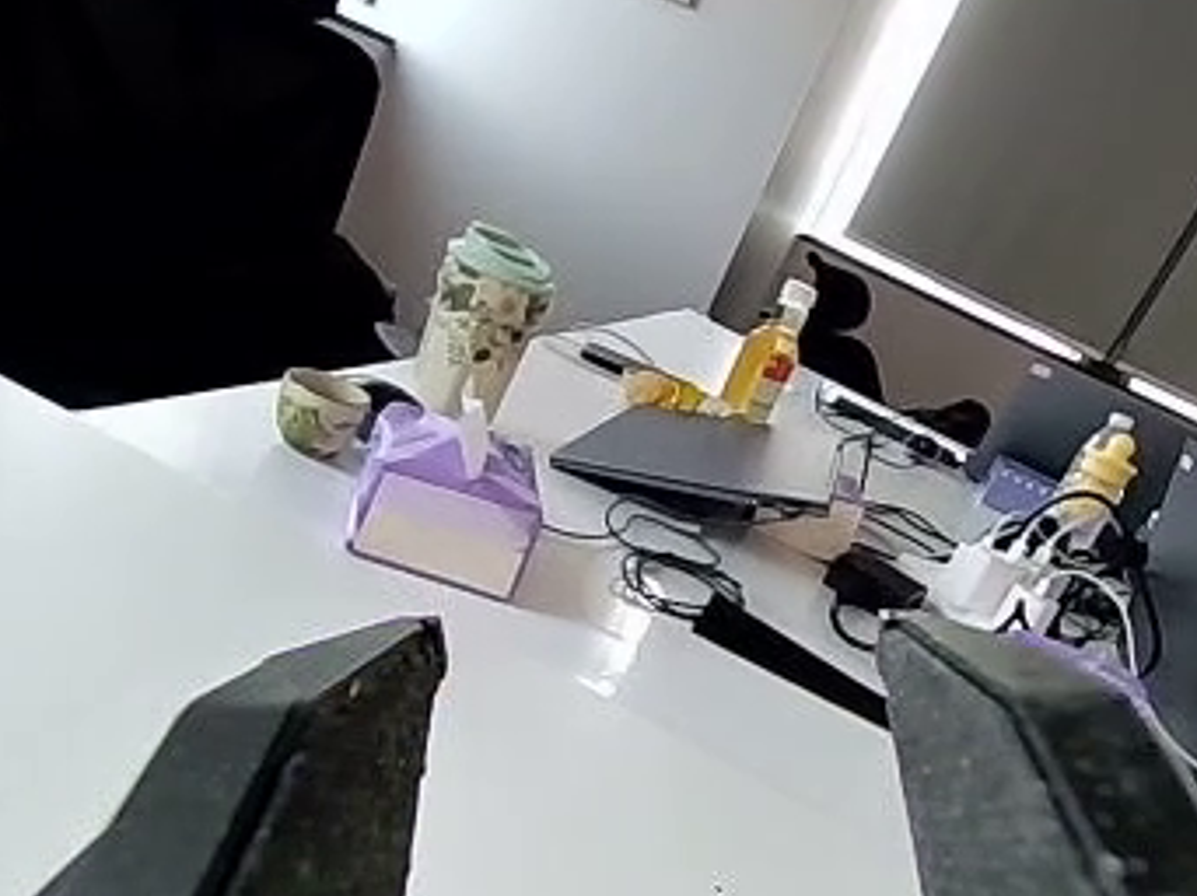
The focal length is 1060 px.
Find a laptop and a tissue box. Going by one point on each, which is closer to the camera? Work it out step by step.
Laptop: at (687, 463), depth: about 89.8 cm
Tissue box: at (453, 523), depth: about 58.2 cm
Comparison: 58.2 < 89.8
Answer: tissue box
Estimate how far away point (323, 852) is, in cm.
7.3
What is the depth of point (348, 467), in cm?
67.8
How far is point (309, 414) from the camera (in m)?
0.651
